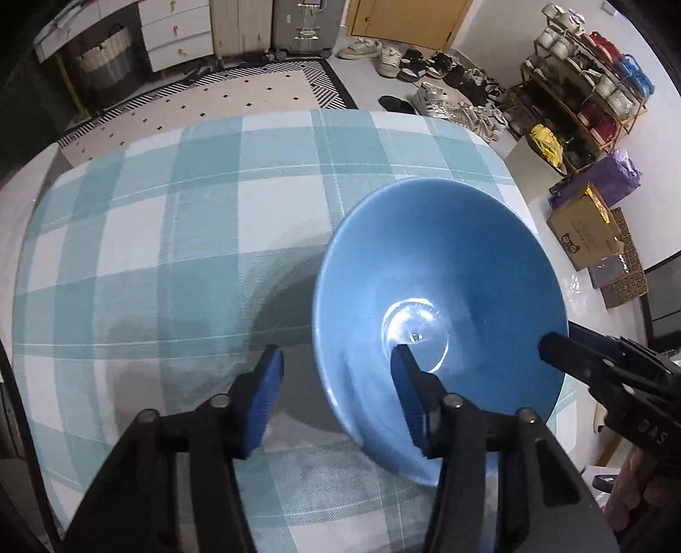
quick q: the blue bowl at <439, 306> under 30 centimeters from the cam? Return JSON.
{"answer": true}

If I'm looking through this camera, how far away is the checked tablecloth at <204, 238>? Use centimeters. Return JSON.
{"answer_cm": 19.4}

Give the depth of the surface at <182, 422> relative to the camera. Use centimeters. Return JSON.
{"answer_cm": 6.7}

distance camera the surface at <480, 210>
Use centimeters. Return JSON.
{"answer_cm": 15.2}

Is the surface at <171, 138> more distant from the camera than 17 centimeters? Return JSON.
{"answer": true}

